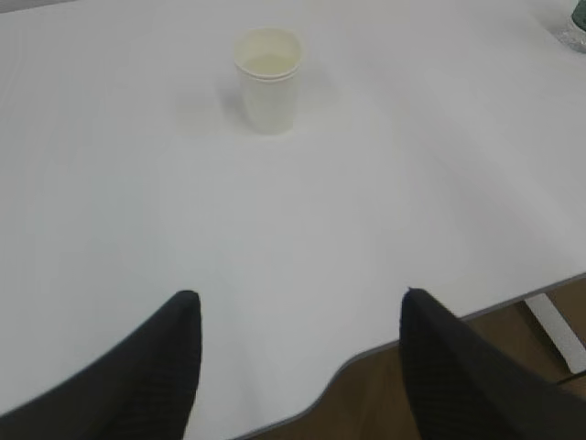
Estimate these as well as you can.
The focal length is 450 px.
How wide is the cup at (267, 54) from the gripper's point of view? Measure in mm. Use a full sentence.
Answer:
For the cup at (267, 54), the width is 54 millimetres.
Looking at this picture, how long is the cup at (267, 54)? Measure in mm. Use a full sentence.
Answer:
The physical length of the cup at (267, 54) comes to roughly 103 millimetres.
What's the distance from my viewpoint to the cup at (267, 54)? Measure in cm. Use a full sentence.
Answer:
The range from the camera to the cup at (267, 54) is 47 centimetres.
